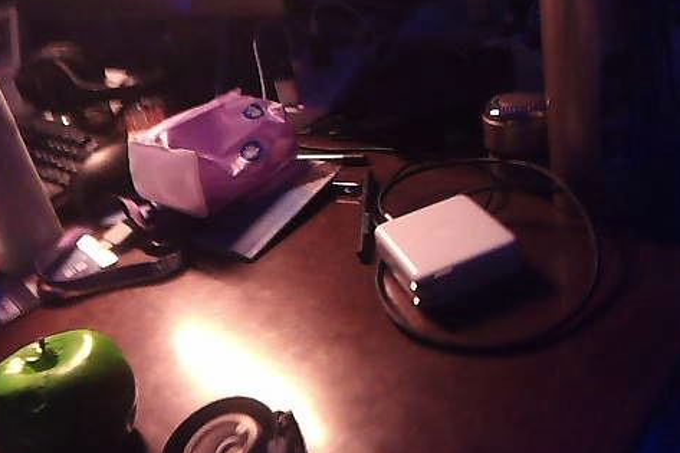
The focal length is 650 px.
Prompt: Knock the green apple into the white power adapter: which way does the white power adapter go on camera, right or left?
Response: right

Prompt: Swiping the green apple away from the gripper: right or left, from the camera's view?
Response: left

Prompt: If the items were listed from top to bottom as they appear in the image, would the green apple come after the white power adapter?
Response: yes

